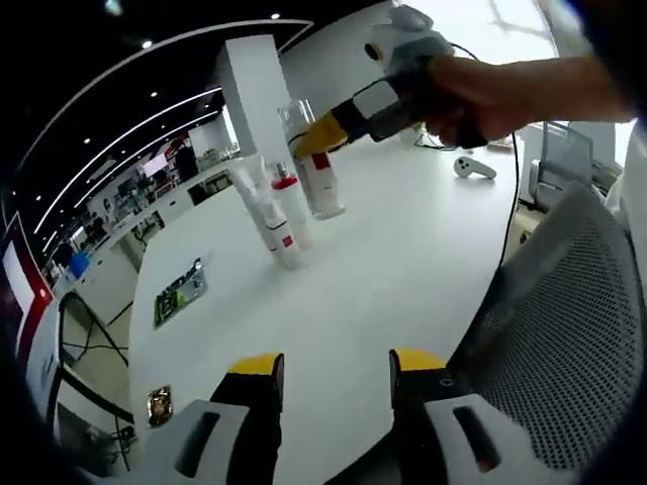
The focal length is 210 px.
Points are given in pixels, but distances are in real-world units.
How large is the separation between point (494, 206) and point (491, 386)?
38.9 cm

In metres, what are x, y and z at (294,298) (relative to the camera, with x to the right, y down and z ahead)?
(-0.055, 0.060, 0.293)

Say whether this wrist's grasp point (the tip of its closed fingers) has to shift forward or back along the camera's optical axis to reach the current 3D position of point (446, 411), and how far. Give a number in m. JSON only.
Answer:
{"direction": "back", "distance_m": 0.076}

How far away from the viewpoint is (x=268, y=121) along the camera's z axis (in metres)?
2.307

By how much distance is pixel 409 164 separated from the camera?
0.652m

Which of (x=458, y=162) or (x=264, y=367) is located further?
(x=458, y=162)

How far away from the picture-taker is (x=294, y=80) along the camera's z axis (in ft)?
8.756

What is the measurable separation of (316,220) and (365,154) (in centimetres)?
57.8

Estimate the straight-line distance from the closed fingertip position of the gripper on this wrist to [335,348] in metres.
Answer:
0.109

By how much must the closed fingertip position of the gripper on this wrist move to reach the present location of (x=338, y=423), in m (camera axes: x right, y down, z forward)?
(0.007, 0.105, 0.029)

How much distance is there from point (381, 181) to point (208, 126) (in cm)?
588.9

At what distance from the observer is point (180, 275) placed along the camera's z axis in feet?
1.377

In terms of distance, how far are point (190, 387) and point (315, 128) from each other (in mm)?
332

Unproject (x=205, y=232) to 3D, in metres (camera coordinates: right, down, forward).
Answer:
(-0.397, -0.072, 0.576)

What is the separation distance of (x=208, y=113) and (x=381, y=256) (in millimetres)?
6183

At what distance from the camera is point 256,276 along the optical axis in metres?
0.351

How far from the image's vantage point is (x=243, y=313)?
289mm

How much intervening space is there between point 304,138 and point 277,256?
215 mm

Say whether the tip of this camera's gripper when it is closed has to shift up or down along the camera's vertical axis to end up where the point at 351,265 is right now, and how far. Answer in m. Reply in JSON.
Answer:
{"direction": "up", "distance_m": 0.037}

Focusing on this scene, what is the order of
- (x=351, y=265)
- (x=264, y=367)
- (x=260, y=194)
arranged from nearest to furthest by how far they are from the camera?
(x=264, y=367)
(x=260, y=194)
(x=351, y=265)

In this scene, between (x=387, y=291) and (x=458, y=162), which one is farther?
(x=458, y=162)

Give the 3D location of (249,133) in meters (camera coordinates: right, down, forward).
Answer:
(-1.087, -1.571, 2.265)

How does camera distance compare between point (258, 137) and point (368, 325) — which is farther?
point (258, 137)

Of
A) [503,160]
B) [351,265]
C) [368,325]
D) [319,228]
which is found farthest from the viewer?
[503,160]

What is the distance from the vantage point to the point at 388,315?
0.238 m

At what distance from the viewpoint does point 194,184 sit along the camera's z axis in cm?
193.1

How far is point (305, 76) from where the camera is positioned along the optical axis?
2500mm
